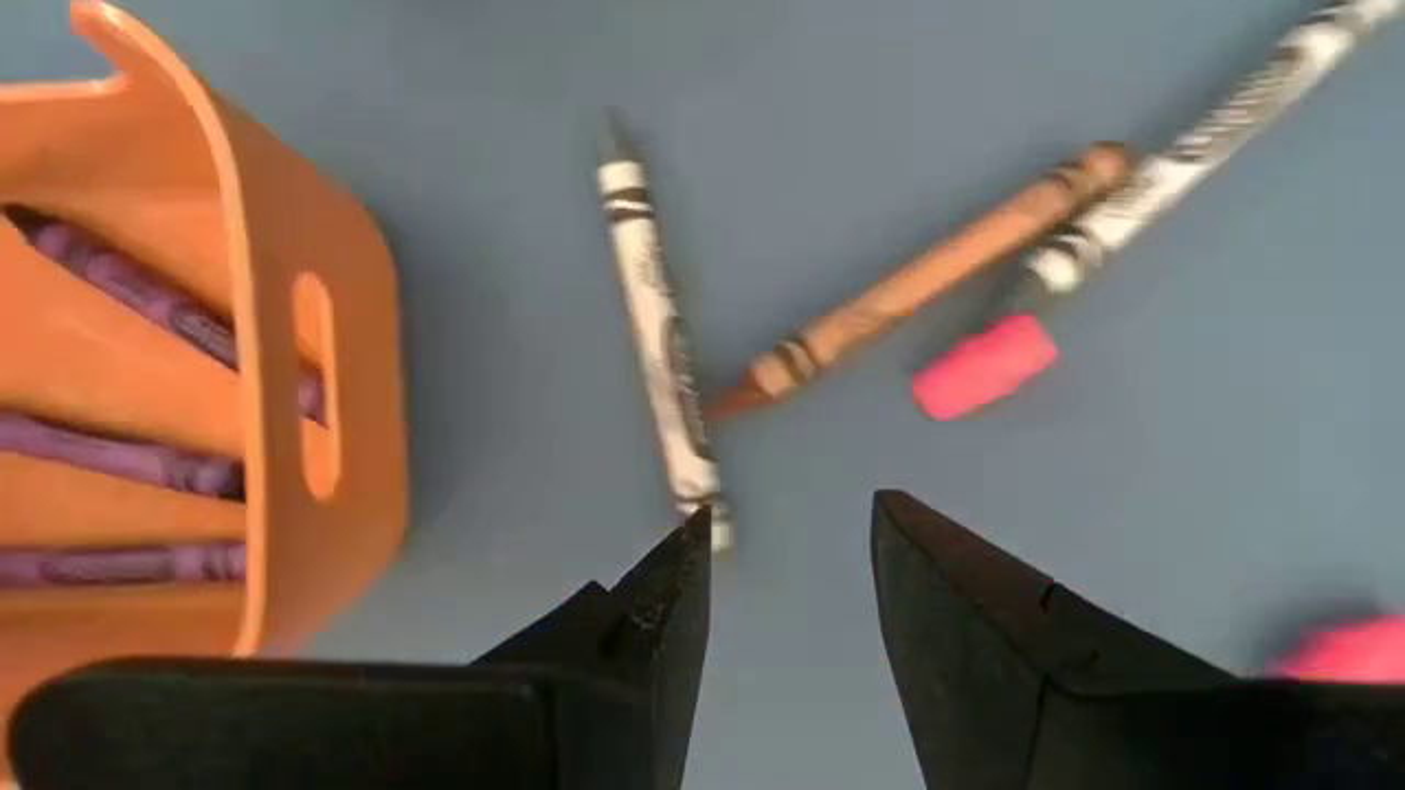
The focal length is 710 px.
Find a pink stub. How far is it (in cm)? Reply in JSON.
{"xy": [982, 367], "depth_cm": 13.4}
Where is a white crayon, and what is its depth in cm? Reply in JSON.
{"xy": [655, 330], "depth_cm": 14.1}
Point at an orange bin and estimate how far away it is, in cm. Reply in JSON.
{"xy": [209, 396], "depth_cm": 15.1}
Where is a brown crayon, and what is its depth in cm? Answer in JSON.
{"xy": [923, 277], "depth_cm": 13.4}
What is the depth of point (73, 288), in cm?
15.2
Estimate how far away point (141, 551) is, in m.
0.15
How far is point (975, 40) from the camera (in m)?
0.14
